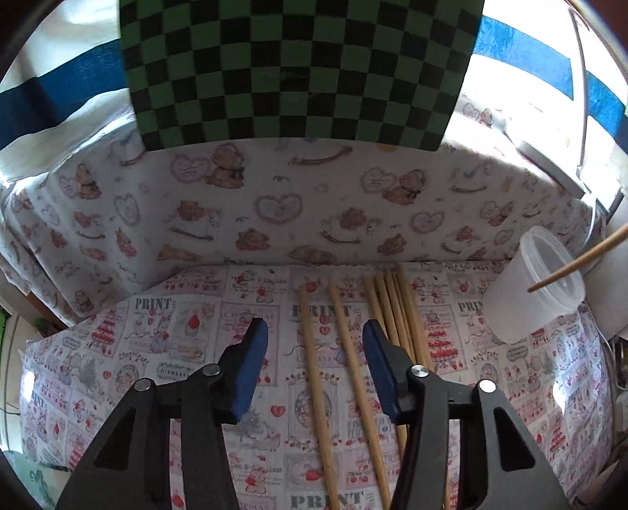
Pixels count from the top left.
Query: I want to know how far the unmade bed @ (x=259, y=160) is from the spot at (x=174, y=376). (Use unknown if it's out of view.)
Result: unknown
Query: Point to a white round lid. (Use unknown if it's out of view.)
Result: unknown
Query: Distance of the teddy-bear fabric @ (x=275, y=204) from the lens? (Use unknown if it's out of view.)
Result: 17.4 centimetres
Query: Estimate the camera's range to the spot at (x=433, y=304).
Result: 22.4 centimetres
